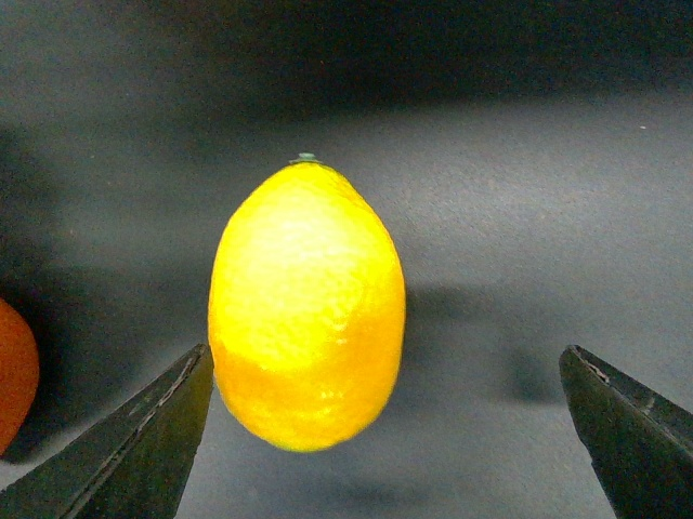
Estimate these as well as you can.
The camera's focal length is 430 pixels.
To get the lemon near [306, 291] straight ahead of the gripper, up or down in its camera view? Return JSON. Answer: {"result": "up"}
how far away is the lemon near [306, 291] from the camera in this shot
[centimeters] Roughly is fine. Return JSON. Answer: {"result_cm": 10}
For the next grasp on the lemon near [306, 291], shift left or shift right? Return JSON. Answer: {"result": "left"}
